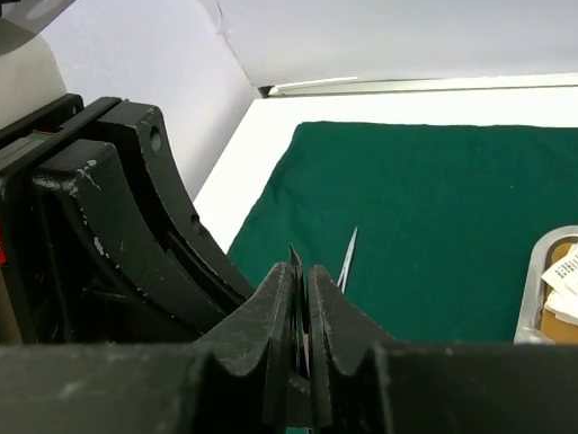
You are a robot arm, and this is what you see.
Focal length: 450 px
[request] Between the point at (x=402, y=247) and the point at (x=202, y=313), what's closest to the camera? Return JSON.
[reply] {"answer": "point at (x=202, y=313)"}
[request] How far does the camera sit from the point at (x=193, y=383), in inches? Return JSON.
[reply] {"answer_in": 1.5}
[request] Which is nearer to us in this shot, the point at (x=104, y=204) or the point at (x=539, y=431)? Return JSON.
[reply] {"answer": "point at (x=539, y=431)"}
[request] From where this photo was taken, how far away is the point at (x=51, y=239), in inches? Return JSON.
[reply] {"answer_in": 4.1}
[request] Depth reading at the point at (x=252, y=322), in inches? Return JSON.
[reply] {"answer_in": 3.7}
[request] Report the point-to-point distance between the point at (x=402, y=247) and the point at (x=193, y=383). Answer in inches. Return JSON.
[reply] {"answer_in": 19.2}
